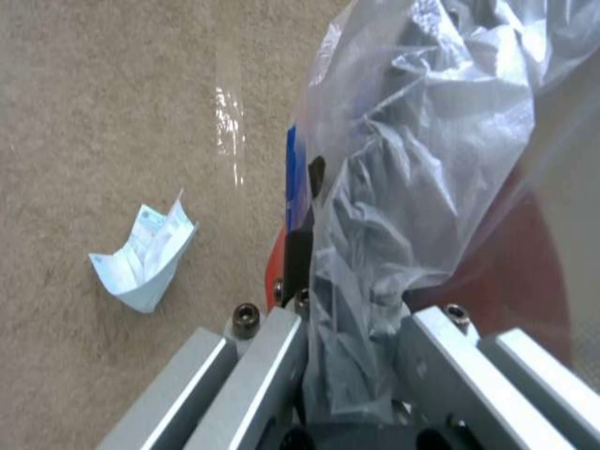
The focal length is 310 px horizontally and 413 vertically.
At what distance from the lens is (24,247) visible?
0.33 m

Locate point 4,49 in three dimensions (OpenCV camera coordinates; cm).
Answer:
(-37.3, -16.3, 37.9)

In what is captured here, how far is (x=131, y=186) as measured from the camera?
38.5 centimetres

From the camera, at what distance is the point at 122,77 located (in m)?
0.42

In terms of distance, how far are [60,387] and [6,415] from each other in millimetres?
41

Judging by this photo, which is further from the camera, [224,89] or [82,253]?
[224,89]

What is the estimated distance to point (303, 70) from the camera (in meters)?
0.56

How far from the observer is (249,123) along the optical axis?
18.85 inches

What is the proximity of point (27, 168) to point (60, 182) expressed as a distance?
0.117ft

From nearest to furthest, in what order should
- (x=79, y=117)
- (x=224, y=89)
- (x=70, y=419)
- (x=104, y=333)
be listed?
(x=70, y=419), (x=104, y=333), (x=79, y=117), (x=224, y=89)

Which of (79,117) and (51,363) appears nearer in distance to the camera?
(51,363)

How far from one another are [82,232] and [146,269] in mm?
88

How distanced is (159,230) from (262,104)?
233 millimetres

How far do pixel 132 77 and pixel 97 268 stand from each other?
222 millimetres

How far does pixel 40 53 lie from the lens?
0.39 m

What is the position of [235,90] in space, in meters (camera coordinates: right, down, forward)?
(-0.104, -0.160, 0.488)

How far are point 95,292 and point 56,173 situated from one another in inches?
4.79

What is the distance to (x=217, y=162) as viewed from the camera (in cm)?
43.9

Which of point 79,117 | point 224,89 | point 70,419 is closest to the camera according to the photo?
point 70,419

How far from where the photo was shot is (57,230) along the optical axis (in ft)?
1.12

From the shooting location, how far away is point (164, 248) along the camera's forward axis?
1.090 feet

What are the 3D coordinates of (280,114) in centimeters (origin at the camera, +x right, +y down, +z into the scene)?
(-3.4, -13.6, 50.7)

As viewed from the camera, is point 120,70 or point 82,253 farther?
point 120,70
